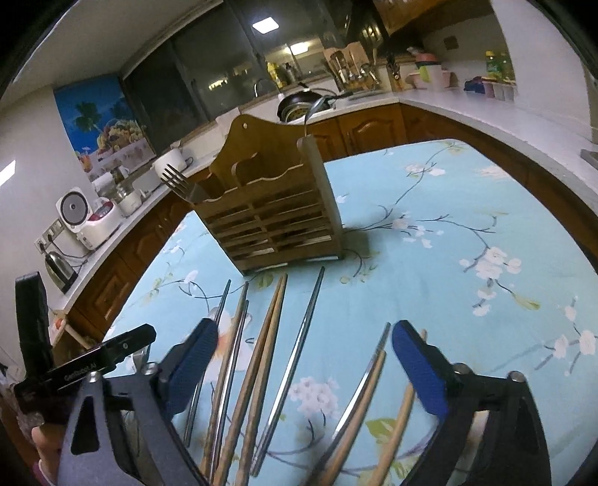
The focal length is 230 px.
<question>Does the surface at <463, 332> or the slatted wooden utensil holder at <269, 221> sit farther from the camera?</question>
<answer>slatted wooden utensil holder at <269, 221></answer>
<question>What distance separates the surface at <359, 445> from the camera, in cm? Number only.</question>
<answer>11.3</answer>
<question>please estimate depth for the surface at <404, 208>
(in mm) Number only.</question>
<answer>285</answer>
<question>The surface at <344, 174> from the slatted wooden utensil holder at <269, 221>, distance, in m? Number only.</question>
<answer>0.256</answer>
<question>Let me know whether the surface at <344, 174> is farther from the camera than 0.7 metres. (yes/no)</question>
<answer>no</answer>
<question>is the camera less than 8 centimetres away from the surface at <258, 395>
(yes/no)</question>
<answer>no</answer>
